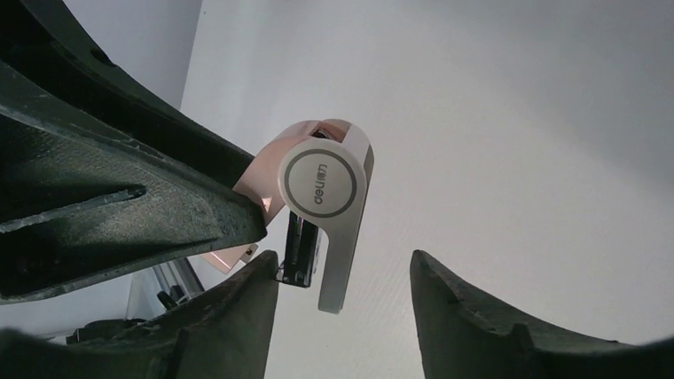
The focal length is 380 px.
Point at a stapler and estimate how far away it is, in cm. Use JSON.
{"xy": [307, 173], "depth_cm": 11.6}
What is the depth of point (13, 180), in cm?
10.8
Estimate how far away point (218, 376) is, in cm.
7.9
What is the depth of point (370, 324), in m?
0.292
